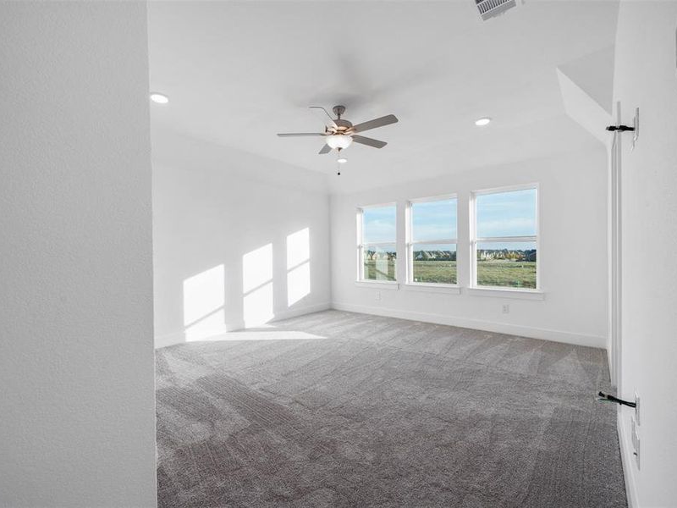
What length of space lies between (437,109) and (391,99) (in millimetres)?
625

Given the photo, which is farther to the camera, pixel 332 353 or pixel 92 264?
pixel 332 353

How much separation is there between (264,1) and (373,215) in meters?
4.68

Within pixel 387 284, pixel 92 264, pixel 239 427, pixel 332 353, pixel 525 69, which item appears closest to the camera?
pixel 92 264

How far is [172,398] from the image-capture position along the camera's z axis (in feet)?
9.25

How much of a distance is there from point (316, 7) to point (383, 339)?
12.4 feet

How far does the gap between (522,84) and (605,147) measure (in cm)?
165

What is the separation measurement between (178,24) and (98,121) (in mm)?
1866

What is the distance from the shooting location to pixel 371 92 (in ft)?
10.7

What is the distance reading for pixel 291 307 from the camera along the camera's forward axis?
244 inches

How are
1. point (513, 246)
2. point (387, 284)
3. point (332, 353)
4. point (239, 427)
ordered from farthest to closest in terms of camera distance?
point (387, 284) > point (513, 246) > point (332, 353) > point (239, 427)

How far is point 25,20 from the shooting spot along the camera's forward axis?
0.78 meters

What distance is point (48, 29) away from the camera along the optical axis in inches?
32.2

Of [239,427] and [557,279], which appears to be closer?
[239,427]

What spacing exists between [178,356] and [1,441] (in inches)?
138

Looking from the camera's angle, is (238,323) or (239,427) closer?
(239,427)

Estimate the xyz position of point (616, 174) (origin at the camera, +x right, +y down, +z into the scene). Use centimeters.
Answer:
(190, -54, 232)

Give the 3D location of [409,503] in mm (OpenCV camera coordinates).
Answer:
(347, 1230, 1648)

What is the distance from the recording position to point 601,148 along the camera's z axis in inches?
159

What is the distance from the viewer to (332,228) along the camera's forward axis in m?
6.98

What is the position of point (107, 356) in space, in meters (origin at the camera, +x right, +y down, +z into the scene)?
(-0.64, 0.28, 0.90)

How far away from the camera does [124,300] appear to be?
93 cm

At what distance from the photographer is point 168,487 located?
175cm
